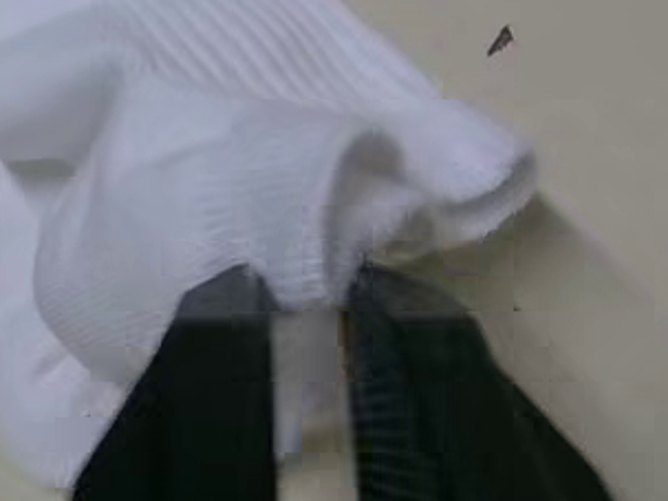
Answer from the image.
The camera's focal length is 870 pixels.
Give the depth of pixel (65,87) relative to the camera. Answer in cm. Looks like 14.5 centimetres.
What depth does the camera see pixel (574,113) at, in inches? The camera is 5.8 inches from pixel (574,113).
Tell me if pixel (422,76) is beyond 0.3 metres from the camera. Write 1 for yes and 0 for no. 0
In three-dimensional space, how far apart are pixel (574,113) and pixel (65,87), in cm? Straight line: 8.6 centimetres.
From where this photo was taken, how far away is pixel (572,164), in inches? Close to 5.7 inches.
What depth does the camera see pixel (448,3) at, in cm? 16.4 centimetres from the camera.
